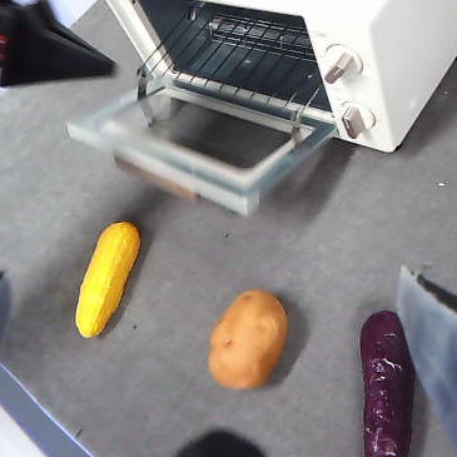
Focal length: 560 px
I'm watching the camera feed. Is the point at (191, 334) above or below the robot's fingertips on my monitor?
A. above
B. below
B

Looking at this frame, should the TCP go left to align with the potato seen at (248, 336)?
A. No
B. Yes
A

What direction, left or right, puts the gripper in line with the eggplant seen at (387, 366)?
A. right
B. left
A

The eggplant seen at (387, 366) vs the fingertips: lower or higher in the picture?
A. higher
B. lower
B

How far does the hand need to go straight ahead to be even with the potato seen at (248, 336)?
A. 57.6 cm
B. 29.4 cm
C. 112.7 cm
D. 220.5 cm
B

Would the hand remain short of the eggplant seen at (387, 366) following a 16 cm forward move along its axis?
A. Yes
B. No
A

